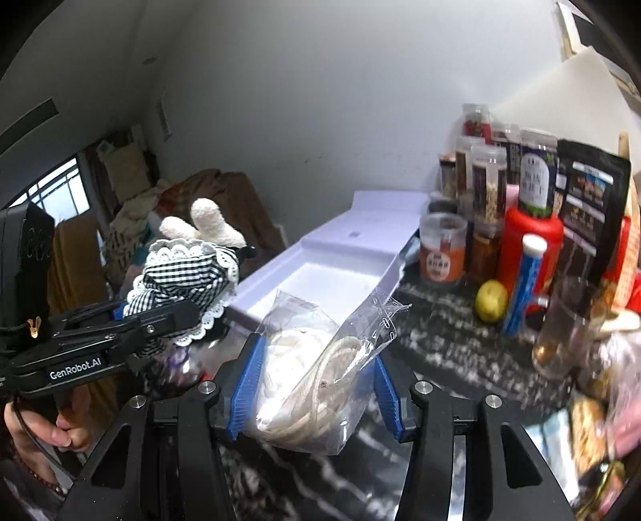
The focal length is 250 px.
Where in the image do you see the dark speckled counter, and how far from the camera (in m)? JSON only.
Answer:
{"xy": [440, 341], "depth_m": 0.301}

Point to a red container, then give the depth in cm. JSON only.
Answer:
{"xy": [518, 230], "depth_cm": 24.4}

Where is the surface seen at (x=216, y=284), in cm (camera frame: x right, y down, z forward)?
(-6.5, 0.7, 15.0)

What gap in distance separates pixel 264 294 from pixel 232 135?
35.33 inches

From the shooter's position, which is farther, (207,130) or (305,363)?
(207,130)

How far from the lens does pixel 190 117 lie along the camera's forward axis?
117.1 centimetres

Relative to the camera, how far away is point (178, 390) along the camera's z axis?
30.6 centimetres

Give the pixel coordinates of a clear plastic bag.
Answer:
(316, 361)

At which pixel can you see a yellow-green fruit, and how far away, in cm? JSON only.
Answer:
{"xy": [490, 306], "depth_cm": 27.8}

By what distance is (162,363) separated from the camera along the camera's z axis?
35.8 centimetres

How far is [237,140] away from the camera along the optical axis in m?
0.966

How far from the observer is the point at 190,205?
79.3 cm

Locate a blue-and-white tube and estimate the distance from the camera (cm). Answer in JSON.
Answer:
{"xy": [525, 280], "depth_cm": 21.7}

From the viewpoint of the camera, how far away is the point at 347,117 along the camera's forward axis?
1.891 feet

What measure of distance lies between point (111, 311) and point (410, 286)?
427mm

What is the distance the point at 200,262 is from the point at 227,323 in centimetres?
31.2

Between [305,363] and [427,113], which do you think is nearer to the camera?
[305,363]

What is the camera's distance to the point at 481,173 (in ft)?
0.918

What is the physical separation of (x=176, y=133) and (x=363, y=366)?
202.7 centimetres

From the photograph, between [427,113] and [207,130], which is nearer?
[427,113]

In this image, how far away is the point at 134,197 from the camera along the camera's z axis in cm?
226.7

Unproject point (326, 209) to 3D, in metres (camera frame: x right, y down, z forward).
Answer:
(0.034, -0.222, 0.826)
